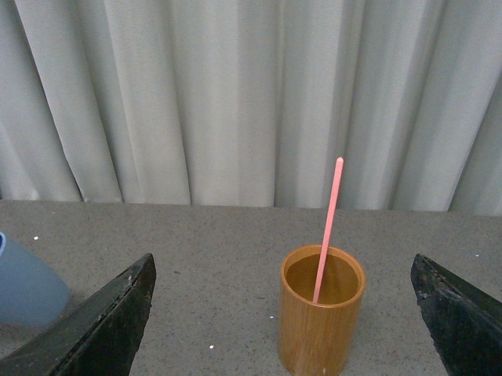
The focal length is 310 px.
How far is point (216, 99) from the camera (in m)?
0.528
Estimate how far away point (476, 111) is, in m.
0.515
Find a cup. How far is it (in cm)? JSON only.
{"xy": [316, 330], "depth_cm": 28.6}
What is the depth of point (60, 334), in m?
0.066
